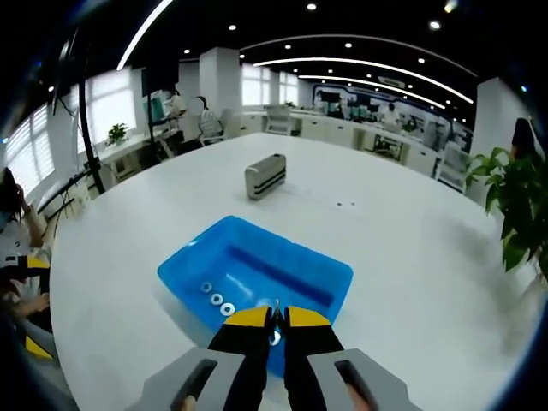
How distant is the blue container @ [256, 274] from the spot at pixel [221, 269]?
4.7 centimetres
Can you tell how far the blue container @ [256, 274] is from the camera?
21.9 centimetres
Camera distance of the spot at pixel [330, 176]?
47.8 centimetres
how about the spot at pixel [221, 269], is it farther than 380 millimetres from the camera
no
